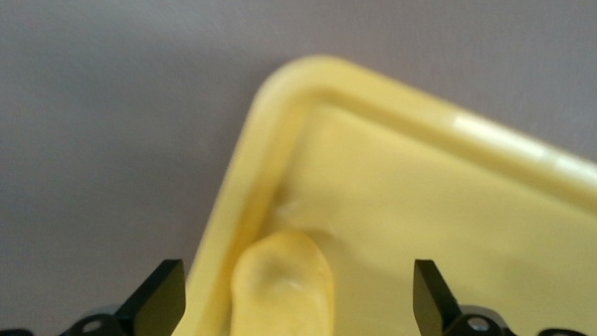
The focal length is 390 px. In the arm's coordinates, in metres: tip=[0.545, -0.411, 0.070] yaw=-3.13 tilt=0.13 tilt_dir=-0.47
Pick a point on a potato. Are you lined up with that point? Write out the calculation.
Potato: pixel (283, 305)
Where the gripper would land: (312, 257)
Offset right in the picture ≈ -0.012 m
Offset up in the picture ≈ -0.019 m
Picture right, in the arm's axes = (cos(yaw), sin(yaw)) = (cos(-3.13), sin(-3.13)) = (-1.000, -0.012)
Picture up, in the arm's axes = (-sin(yaw), cos(yaw)) = (0.012, -1.000)
Move = offset right × picture right + offset up × picture up = -0.012 × (-1.000, -0.012) + (-0.019) × (0.012, -1.000) = (0.012, 0.019) m
Target = tip + move = (0.545, -0.411) + (0.012, 0.019) = (0.557, -0.392) m
Distance to move = √(0.012² + 0.019²) = 0.022 m
Lined up (within 0.02 m)? 0.022 ≥ 0.02, so no
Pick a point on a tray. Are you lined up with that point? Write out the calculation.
Tray: pixel (482, 224)
Where the gripper would land: (312, 257)
Offset right in the picture ≈ 0.093 m
Offset up in the picture ≈ 0.010 m
Picture right, in the arm's axes = (cos(yaw), sin(yaw)) = (cos(-3.13), sin(-3.13)) = (-1.000, -0.012)
Picture up, in the arm's axes = (-sin(yaw), cos(yaw)) = (0.012, -1.000)
Move = offset right × picture right + offset up × picture up = 0.093 × (-1.000, -0.012) + 0.010 × (0.012, -1.000) = (-0.093, -0.011) m
Target = tip + move = (0.545, -0.411) + (-0.093, -0.011) = (0.452, -0.422) m
Distance to move = √((-0.093)² + (-0.011)²) = 0.094 m
Lined up (within 0.02 m)? 0.094 ≥ 0.02, so no
